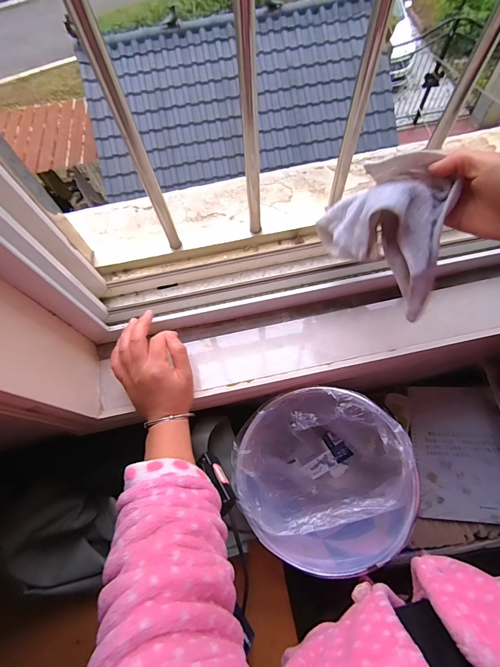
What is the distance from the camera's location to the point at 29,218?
352mm

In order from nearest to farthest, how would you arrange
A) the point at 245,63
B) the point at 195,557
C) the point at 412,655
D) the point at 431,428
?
1. the point at 412,655
2. the point at 195,557
3. the point at 245,63
4. the point at 431,428

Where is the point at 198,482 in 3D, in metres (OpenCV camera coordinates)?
(-0.053, 0.154, 0.353)

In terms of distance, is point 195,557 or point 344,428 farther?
point 344,428

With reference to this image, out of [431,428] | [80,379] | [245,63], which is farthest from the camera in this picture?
[431,428]

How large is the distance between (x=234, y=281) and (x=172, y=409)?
20.9cm

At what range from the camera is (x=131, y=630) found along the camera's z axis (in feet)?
0.776

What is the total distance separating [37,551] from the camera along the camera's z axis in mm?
508

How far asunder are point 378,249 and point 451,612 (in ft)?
1.038

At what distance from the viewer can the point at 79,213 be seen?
61.1 cm

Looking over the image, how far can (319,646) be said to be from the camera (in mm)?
292

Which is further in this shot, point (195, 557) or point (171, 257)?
point (171, 257)

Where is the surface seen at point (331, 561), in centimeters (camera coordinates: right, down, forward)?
(11.1, 30.8, 46.4)

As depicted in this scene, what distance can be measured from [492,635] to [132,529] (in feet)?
0.907

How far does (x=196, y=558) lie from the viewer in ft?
0.953

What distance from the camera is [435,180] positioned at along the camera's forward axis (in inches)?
13.95

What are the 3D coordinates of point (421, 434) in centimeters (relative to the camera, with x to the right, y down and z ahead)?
(36.5, 21.4, 72.9)

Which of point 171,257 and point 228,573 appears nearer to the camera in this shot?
point 228,573

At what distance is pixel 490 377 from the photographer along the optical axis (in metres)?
0.674

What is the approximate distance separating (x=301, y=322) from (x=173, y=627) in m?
0.837

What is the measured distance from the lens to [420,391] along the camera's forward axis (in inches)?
29.38

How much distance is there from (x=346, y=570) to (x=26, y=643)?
0.645 m

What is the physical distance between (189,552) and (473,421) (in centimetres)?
66.0
